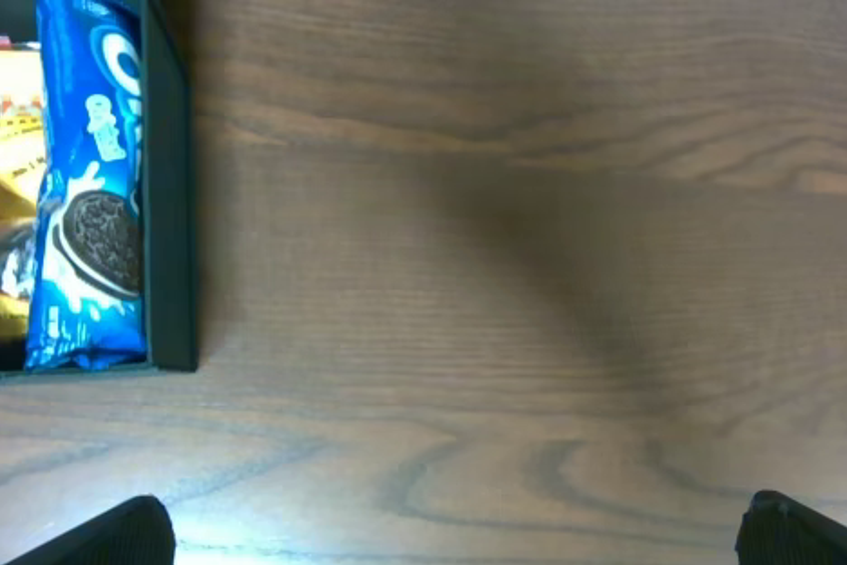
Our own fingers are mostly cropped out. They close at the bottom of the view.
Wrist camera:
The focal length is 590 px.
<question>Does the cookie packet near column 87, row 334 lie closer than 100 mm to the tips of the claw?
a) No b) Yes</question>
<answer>a</answer>
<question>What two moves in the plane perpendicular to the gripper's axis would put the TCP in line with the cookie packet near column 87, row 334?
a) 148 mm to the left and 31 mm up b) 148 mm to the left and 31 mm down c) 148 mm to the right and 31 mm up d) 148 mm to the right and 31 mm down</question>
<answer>b</answer>
